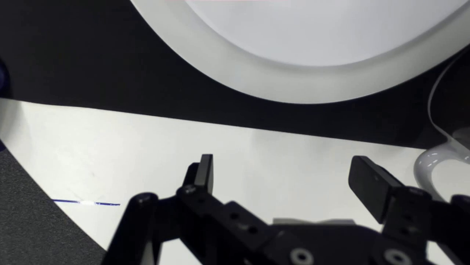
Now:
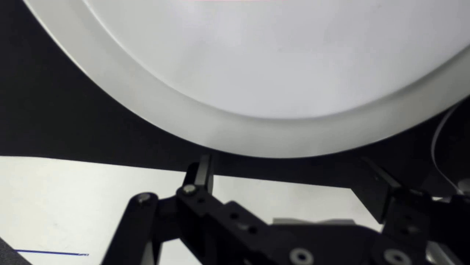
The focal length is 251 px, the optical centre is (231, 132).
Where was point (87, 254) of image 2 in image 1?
[118, 204]
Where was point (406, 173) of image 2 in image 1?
[405, 125]
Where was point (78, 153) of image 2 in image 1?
[120, 104]
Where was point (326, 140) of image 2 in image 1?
[342, 87]
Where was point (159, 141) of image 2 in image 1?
[194, 93]
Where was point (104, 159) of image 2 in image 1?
[143, 110]
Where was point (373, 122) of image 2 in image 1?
[382, 70]
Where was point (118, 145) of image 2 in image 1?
[157, 97]
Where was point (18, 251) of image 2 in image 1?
[55, 201]
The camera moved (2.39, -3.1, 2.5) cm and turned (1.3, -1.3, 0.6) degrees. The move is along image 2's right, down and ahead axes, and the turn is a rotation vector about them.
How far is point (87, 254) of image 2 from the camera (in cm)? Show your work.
In image 1: (118, 204)
Lens distortion: small
With the camera's turn undone = (118, 204) rotated by (-1.3, 1.3, -0.6) degrees = (125, 211)
Disparity in y = 211 − 254 = -43 px
Pixels from centre = 211 − 132 = 79 px
Depth = (focal length × move down − pixels from centre × move ahead) ÷ disparity = (251 × (-3.1) − 79 × 2.5) ÷ (-43) = (-778.1 − 197.5) ÷ (-43) = -975.6 ÷ (-43) = 22.7 cm
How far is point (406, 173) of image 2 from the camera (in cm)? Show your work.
In image 1: (405, 125)
Lens distortion: small
With the camera's turn undone = (405, 125) rotated by (-1.3, 1.3, -0.6) degrees = (413, 129)
Disparity in y = 129 − 173 = -44 px
Pixels from centre = 129 − 132 = -3 px
Depth = (focal length × move down − pixels from centre × move ahead) ÷ disparity = (251 × (-3.1) − (-3) × 2.5) ÷ (-44) = (-778.1 − (-7.5)) ÷ (-44) = -770.6 ÷ (-44) = 17.5 cm
